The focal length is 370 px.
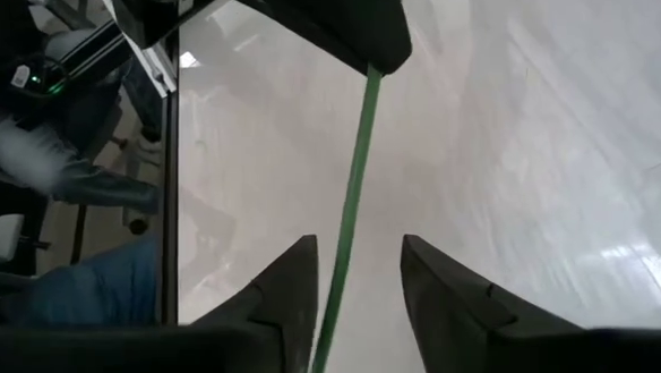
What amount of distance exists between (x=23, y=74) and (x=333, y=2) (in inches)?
22.00

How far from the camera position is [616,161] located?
163mm

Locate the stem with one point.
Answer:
(349,211)

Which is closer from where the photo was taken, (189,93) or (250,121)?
(250,121)

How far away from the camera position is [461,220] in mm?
185

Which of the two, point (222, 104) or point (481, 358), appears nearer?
point (481, 358)

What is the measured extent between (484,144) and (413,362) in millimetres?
115

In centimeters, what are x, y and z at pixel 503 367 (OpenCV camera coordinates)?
(2.6, 2.7, 5.5)

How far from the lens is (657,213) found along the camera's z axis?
150mm

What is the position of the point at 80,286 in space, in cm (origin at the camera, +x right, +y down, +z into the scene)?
(-37.8, 15.1, 54.0)

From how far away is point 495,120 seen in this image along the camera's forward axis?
197mm

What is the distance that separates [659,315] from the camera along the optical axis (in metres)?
0.14

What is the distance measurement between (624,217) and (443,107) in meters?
0.10

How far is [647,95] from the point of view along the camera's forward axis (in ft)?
0.55

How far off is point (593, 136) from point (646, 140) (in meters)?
0.02

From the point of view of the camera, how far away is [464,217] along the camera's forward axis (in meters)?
0.18

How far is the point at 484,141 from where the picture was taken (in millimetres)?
195

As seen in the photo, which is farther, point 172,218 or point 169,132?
point 169,132
